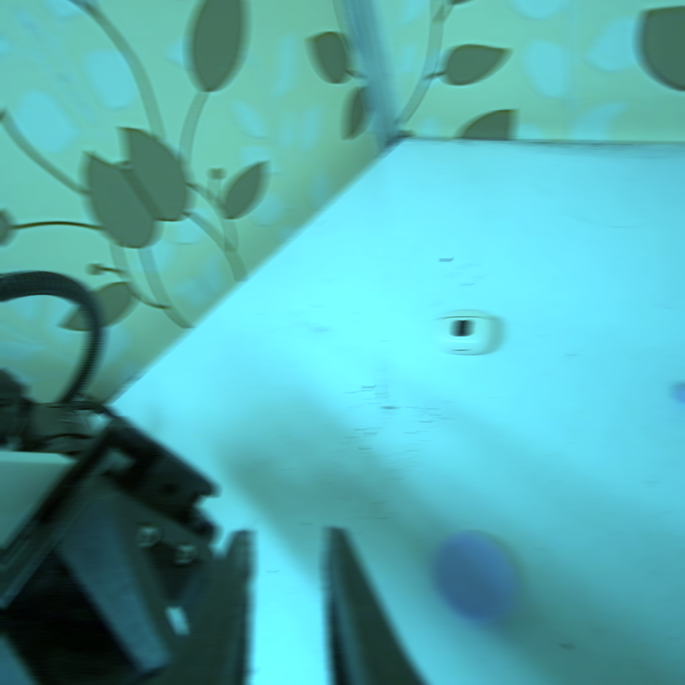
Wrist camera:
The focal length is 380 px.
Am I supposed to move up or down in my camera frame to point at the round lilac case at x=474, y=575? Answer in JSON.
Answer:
{"answer": "down"}
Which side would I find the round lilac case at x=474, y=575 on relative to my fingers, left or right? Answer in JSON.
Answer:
{"answer": "right"}
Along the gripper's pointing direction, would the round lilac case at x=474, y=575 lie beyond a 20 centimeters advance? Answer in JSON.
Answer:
{"answer": false}
